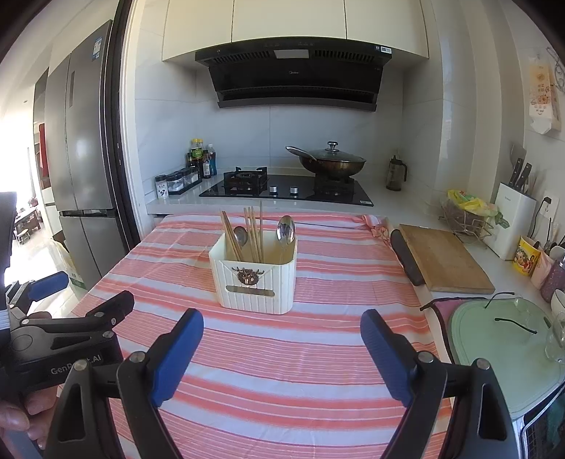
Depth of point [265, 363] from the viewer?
Its depth is about 0.329 metres.
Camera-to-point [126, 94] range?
Its depth is about 0.637 metres.
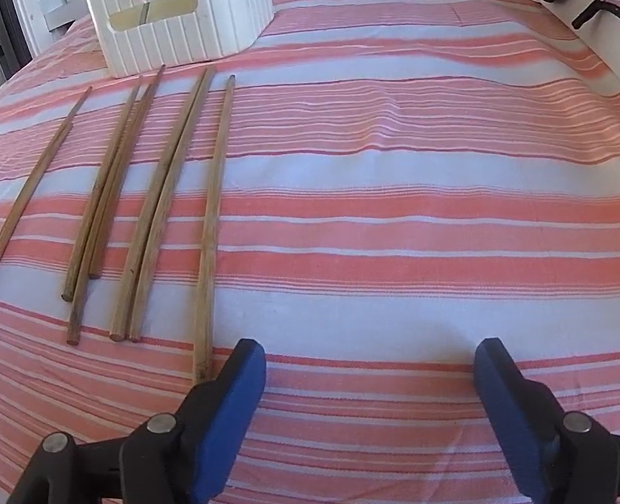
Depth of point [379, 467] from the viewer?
Its depth is about 0.100 metres.
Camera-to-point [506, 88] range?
Its depth is about 0.216 metres.
